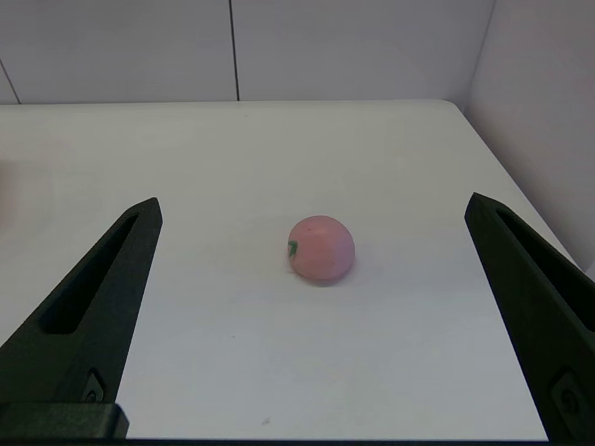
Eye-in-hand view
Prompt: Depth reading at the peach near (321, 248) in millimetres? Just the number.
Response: 397

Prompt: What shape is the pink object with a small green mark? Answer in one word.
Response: Round

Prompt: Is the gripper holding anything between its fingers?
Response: No, it isn't holding anything.

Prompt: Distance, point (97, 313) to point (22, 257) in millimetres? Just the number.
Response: 430

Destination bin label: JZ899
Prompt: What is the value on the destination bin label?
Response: JZ899

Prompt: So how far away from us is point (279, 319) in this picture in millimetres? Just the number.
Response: 379

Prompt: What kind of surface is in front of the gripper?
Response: It is a plain white tabletop.

